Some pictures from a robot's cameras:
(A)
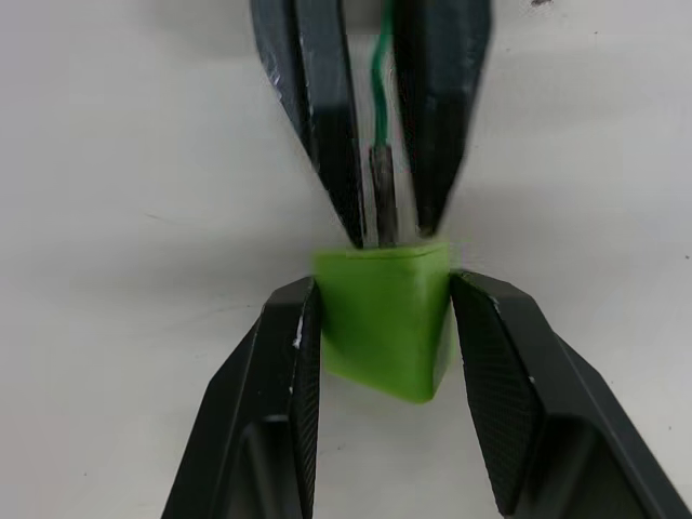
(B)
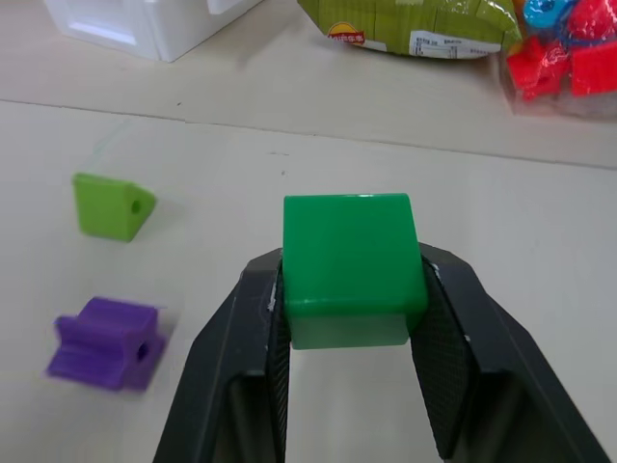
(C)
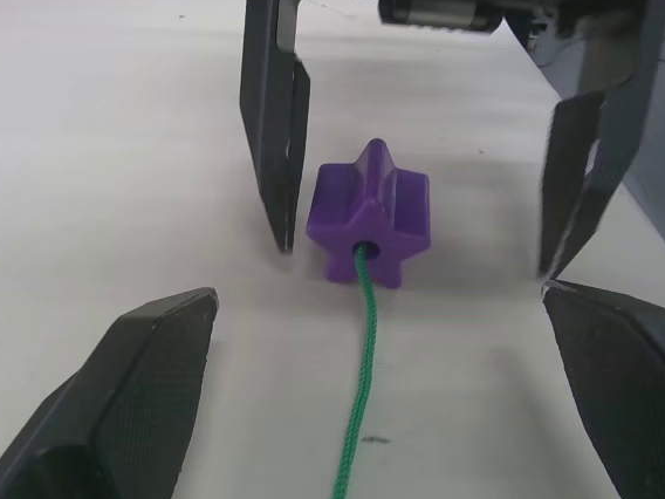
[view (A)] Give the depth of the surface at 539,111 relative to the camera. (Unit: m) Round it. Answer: 0.10 m
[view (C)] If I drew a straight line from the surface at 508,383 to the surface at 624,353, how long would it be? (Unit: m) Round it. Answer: 0.04 m
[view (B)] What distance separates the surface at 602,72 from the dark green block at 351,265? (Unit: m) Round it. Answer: 0.26 m
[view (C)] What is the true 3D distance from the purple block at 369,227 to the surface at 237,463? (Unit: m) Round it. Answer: 0.06 m
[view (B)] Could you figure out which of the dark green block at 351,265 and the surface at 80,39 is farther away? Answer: The surface at 80,39
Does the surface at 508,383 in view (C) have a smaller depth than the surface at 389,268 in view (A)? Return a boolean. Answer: False
